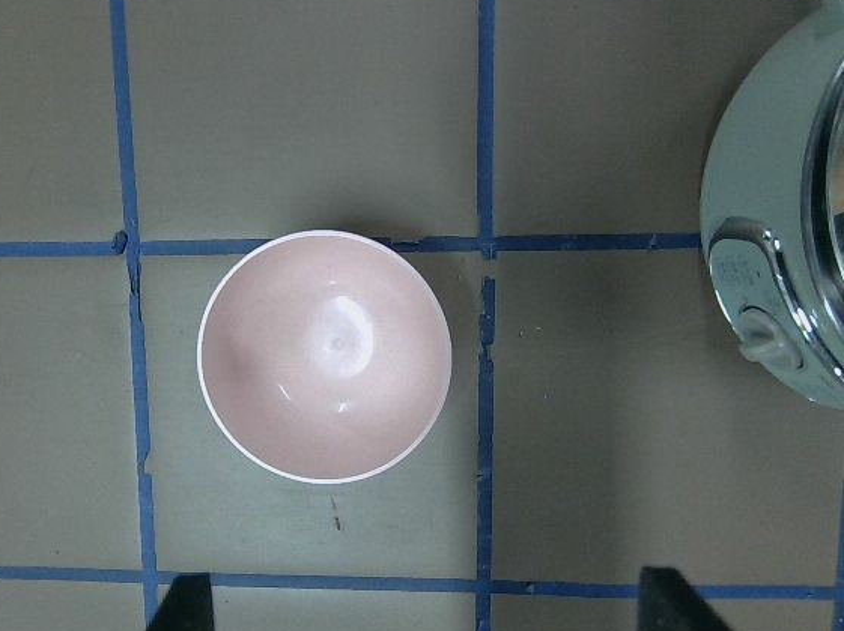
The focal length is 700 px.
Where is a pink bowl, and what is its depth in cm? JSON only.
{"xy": [325, 358], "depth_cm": 46.8}
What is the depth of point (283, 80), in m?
0.451
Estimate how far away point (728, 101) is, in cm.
43.1
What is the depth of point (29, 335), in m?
0.489
